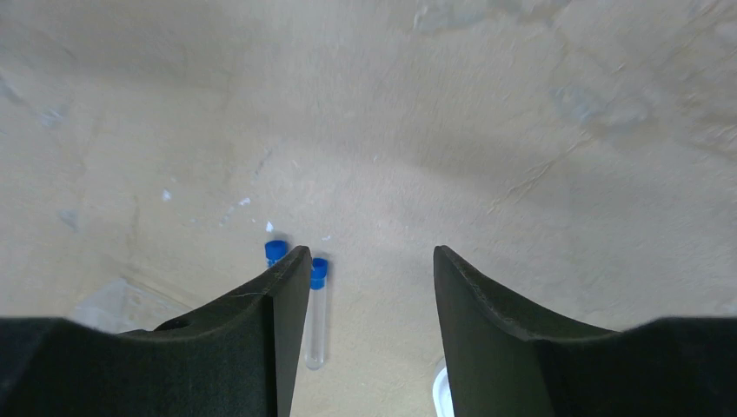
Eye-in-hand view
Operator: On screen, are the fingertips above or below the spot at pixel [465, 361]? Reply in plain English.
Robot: The fingertips appear above the spot at pixel [465, 361] in the 2D image.
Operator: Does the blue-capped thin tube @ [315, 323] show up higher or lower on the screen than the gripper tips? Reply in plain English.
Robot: The blue-capped thin tube @ [315, 323] is lower in the photo.
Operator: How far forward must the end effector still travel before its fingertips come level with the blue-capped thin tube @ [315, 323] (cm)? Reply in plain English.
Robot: Still 2.0 centimeters.
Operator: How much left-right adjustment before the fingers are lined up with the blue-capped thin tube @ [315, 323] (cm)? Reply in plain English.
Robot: It comes to 3.9 centimeters to the left.
